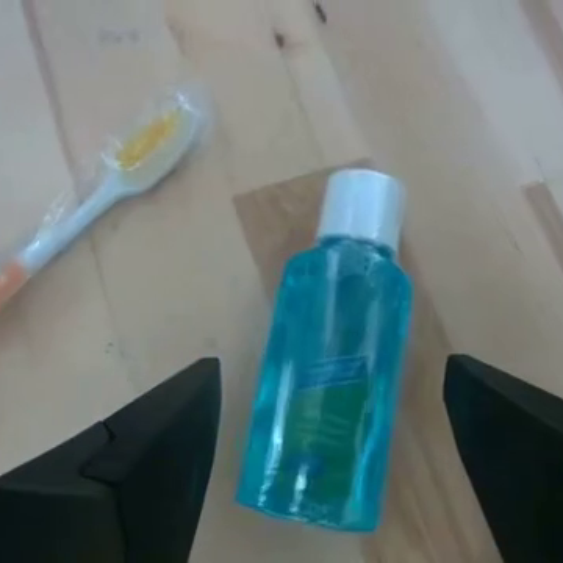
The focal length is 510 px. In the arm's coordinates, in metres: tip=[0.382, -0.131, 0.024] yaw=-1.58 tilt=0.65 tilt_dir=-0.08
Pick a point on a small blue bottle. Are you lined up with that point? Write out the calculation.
Small blue bottle: pixel (327, 390)
Where the gripper would land if it went straight down: (334, 379)
Offset right in the picture ≈ -0.002 m
Offset up in the picture ≈ -0.002 m
Picture right, in the arm's axes = (cos(yaw), sin(yaw)) = (cos(-1.58), sin(-1.58)) = (-0.009, -1.000)
Picture up, in the arm's axes = (-sin(yaw), cos(yaw)) = (1.000, -0.009)
Move = offset right × picture right + offset up × picture up = -0.002 × (-0.009, -1.000) + (-0.002) × (1.000, -0.009) = (-0.002, 0.002) m
Target = tip + move = (0.382, -0.131) + (-0.002, 0.002) = (0.380, -0.129) m
Length of the move = √((-0.002)² + 0.002²) = 0.003 m
Lined up (within 0.02 m)? 0.003 < 0.02, so yes
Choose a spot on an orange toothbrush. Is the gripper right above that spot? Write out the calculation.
Orange toothbrush: pixel (24, 274)
Where the gripper would land if it went straight down: (334, 379)
Offset right in the picture ≈ -0.082 m
Offset up in the picture ≈ 0.029 m
Picture right, in the arm's axes = (cos(yaw), sin(yaw)) = (cos(-1.58), sin(-1.58)) = (-0.009, -1.000)
Picture up, in the arm's axes = (-sin(yaw), cos(yaw)) = (1.000, -0.009)
Move = offset right × picture right + offset up × picture up = -0.082 × (-0.009, -1.000) + 0.029 × (1.000, -0.009) = (0.030, 0.082) m
Target = tip + move = (0.382, -0.131) + (0.030, 0.082) = (0.412, -0.049) m
Length of the move = √(0.030² + 0.082²) = 0.087 m
Lined up (within 0.02 m)? 0.087 ≥ 0.02, so no
